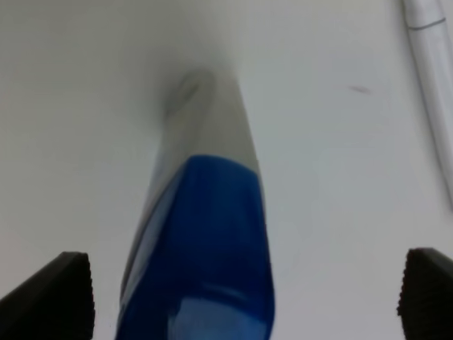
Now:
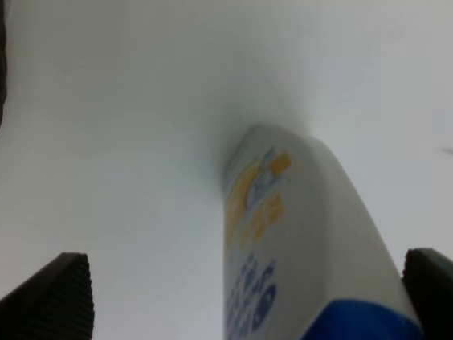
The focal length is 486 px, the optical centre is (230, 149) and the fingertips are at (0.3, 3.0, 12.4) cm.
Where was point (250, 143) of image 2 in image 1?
[184, 85]
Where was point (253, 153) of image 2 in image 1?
[184, 91]
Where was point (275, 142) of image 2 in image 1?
[197, 80]
